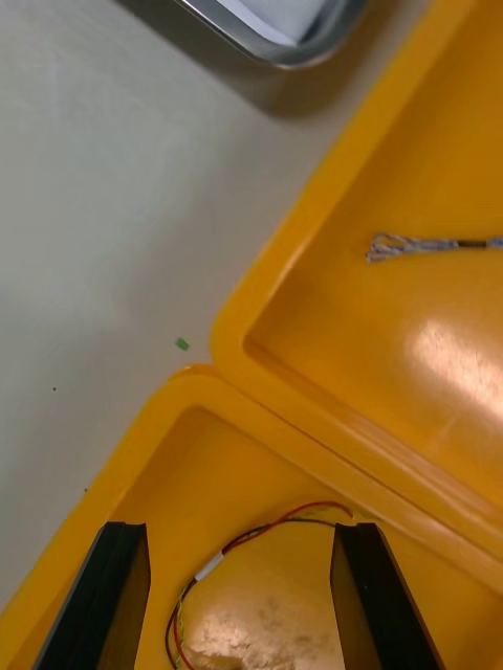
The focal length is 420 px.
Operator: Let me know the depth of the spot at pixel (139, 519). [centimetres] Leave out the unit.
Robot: 26.1
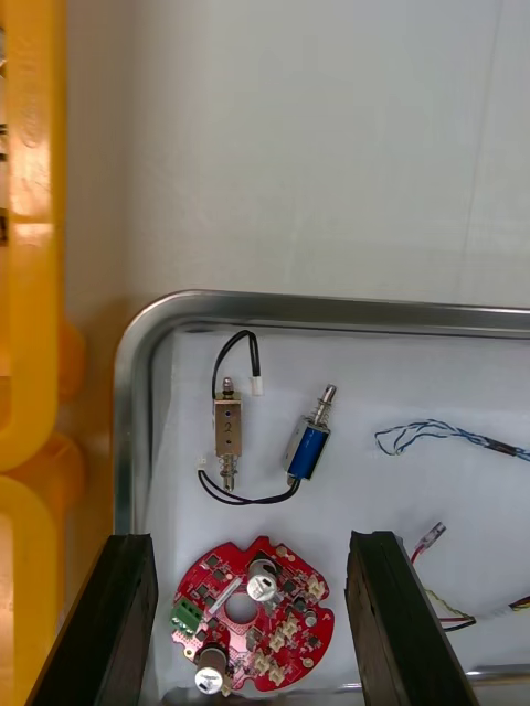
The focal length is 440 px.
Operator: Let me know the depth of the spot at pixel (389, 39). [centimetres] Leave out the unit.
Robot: 21.5
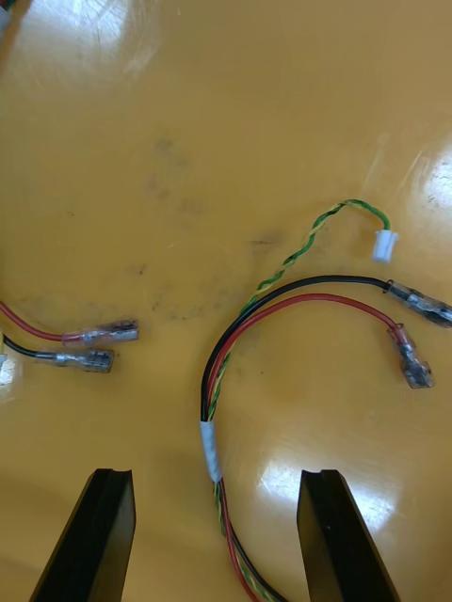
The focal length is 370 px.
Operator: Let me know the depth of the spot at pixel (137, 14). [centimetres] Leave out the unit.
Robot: 9.2
